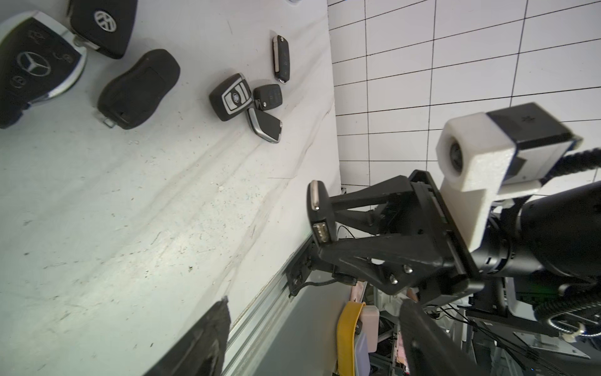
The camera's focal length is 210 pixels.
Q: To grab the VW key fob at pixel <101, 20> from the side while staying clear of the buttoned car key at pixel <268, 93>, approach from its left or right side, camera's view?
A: left
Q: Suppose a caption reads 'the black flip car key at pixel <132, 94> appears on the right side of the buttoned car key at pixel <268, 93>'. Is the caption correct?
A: no
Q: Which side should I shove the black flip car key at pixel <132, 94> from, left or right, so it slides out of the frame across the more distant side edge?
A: left
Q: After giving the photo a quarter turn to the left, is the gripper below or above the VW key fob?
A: above
